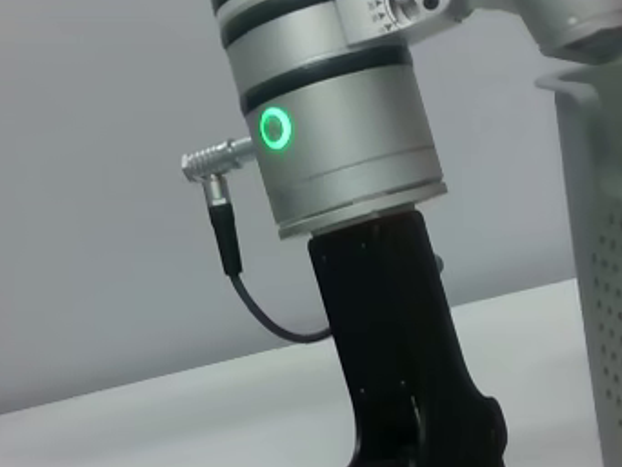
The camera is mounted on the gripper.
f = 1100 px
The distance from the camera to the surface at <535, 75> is 84.0 cm.
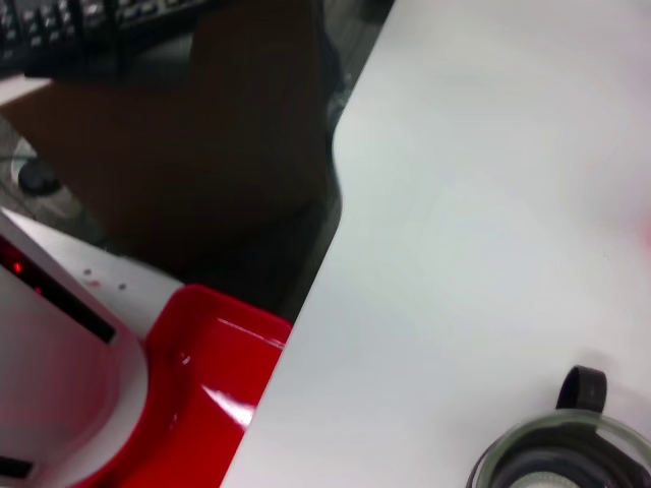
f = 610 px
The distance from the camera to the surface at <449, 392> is 28.4 cm.
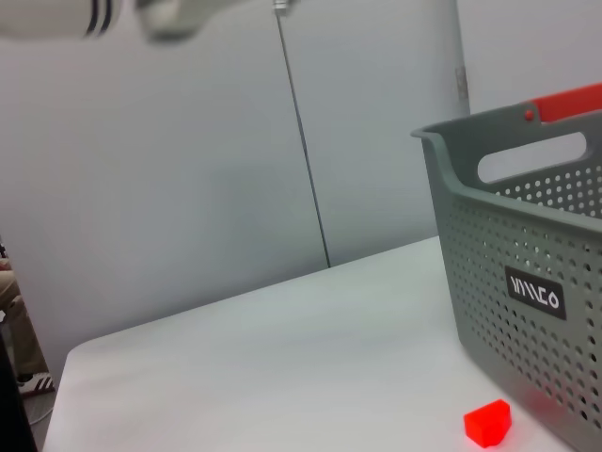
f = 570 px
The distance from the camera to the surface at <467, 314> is 46.1 cm.
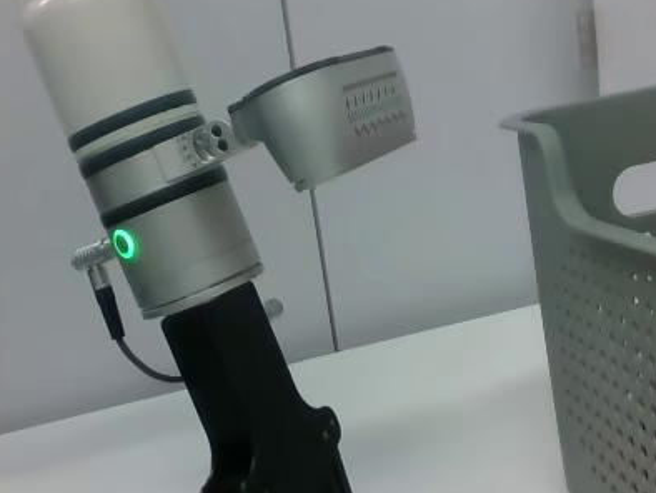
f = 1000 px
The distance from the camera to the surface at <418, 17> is 80.2 cm.
